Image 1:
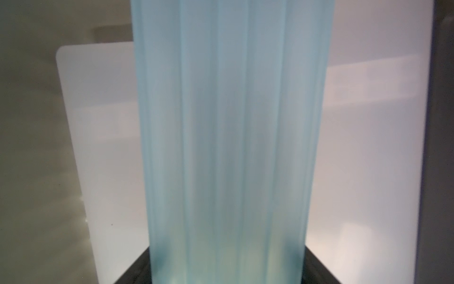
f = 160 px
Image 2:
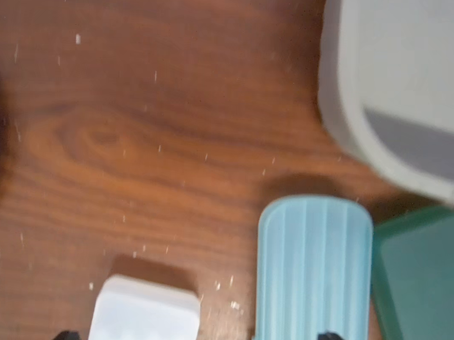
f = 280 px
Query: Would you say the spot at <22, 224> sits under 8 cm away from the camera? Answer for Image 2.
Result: no
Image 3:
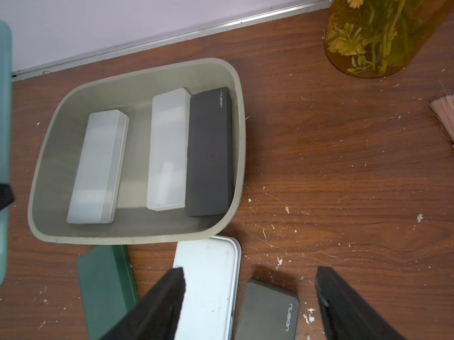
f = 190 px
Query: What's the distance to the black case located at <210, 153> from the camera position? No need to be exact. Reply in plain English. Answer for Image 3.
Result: Measured from the camera, the black case located at <210, 153> is 30 cm away.
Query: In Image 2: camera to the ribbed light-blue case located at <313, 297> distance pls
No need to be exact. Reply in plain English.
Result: The estimated depth of the ribbed light-blue case located at <313, 297> from the camera is 20 cm.
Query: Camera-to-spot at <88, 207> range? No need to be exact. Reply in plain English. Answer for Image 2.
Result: The spot at <88, 207> lies at roughly 19 cm from the camera.
